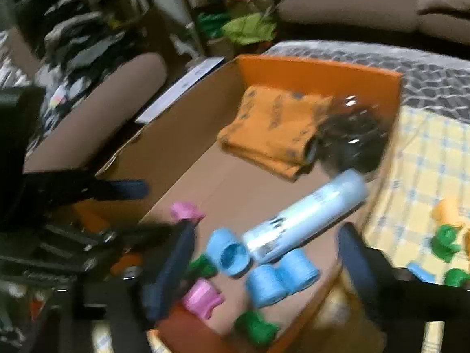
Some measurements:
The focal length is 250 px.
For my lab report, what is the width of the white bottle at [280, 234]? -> 3 cm
